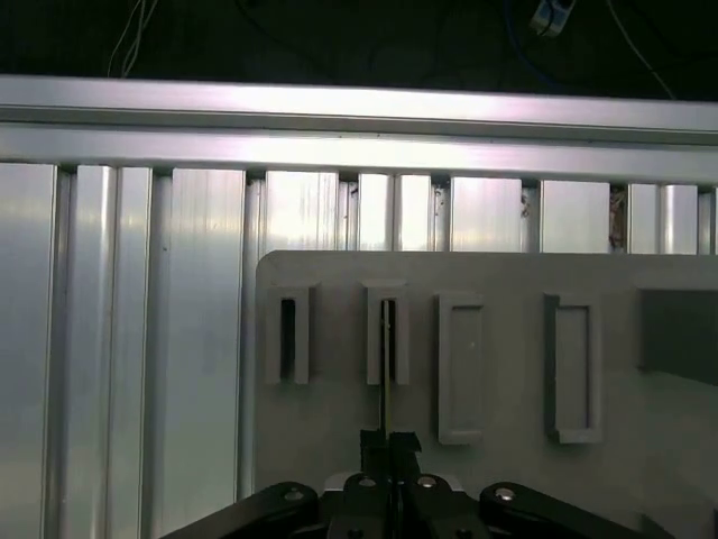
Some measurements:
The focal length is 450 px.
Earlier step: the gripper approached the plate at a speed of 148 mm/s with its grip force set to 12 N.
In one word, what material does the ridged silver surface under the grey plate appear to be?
Metal
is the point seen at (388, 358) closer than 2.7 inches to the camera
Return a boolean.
false
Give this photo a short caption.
Gripper above a grey slotted fixture
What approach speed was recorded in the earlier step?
148 mm/s
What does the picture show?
A black robot gripper holds a thin, upright piece at one of the slots on a grey plate, which rests on a ridged silver metal surface.
